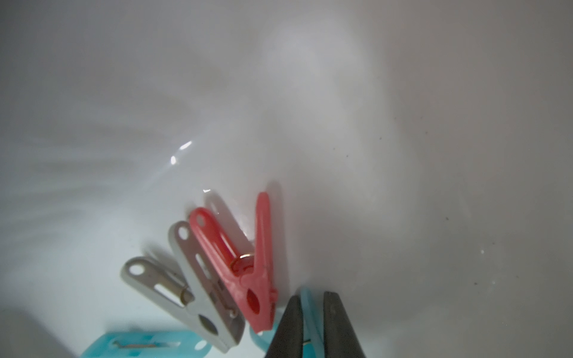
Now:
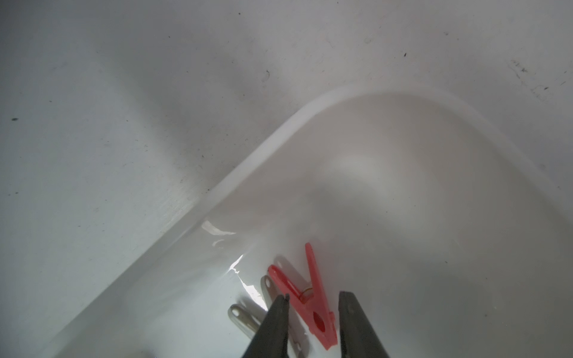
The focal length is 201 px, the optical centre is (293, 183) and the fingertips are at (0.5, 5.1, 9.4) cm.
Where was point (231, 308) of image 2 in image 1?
[129, 264]
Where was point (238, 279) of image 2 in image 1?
[148, 220]
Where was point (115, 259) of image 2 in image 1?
out of view
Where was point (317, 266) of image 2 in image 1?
[271, 227]
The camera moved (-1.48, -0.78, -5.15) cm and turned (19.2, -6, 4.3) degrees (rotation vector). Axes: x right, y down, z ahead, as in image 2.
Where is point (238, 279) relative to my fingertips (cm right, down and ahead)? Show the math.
In image 1: (148, 220)
Lens distortion: small
Without the rotation = (148, 220) rotated by (-19.2, 6, -4.3) degrees = (167, 303)
Disparity in x = 167 - 238 = -71 px
Pixels from centre = 167 - 293 = -126 px
Depth = (focal length × move right - pixels from centre × move ahead) / disparity = (201 × (-1.48) - (-126) × (-5.15)) / (-71) = (-297.48 - 648.9) / (-71) = -946.38 / (-71) = 13.3 cm
Right of the camera ≈ -3.6 cm
Down from the camera ≈ 5.9 cm
From the fingertips = (right, down, depth) - fingertips = (-3.6, 5.9, 13.3) - (0.5, 5.1, 9.4) = (-4.1, 0.8, 3.9) cm
Between the fingers? no
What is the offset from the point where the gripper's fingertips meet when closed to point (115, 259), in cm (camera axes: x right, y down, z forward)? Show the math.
In image 1: out of view, so can't triangulate
Estimated depth ≈ 14.5 cm
Right of the camera ≈ -12.9 cm
Down from the camera ≈ 5.1 cm
From the fingertips = (right, down, depth) - fingertips = (-12.9, 5.1, 14.5) - (0.5, 5.1, 9.4) = (-13.4, 0.0, 5.1) cm
Between the fingers? no
